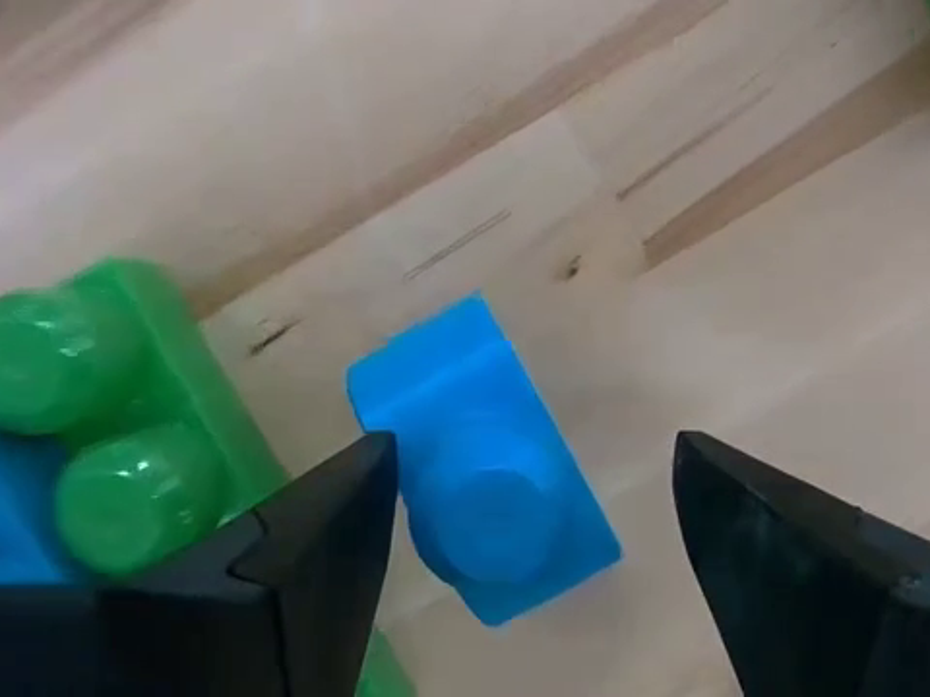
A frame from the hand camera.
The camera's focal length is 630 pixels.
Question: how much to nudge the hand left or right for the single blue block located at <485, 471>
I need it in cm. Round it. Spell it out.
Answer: left one centimetre

